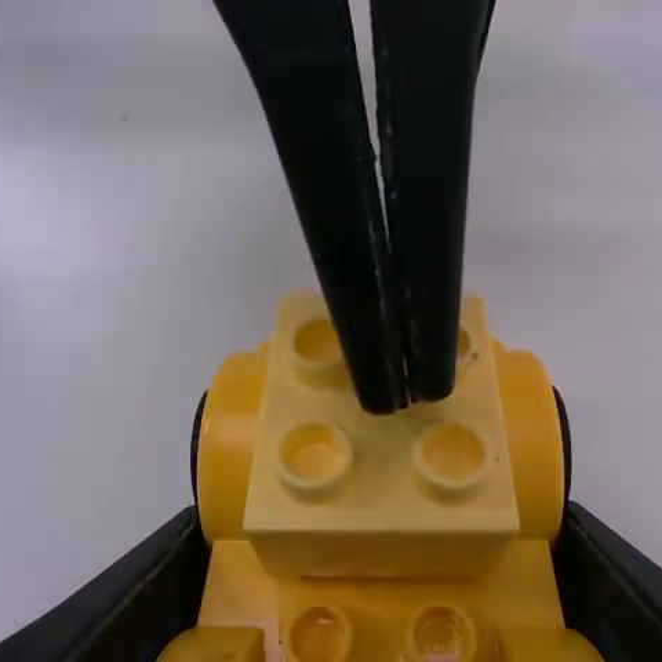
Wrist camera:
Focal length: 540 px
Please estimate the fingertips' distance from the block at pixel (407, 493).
Approximately 0.036 m.
